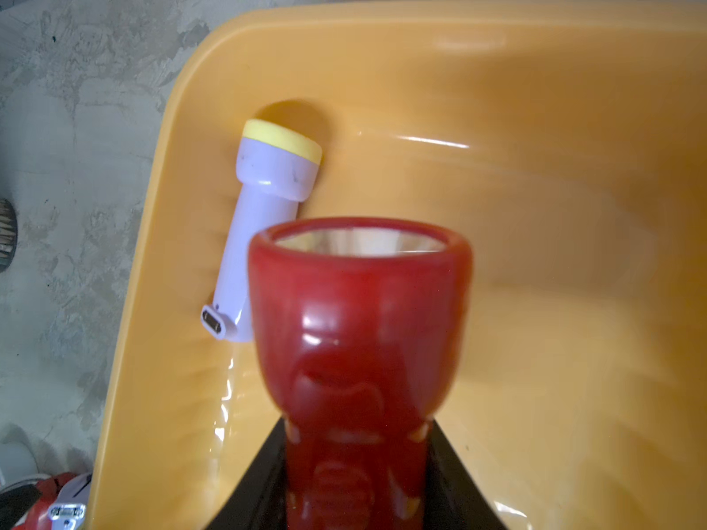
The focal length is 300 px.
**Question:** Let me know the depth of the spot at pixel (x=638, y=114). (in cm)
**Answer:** Approximately 11.2 centimetres

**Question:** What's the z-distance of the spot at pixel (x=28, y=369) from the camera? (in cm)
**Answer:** Approximately 33.3 centimetres

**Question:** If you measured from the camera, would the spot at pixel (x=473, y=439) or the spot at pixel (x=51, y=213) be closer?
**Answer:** The spot at pixel (x=473, y=439)

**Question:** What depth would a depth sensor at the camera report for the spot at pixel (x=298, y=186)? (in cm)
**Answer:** Approximately 17.2 centimetres

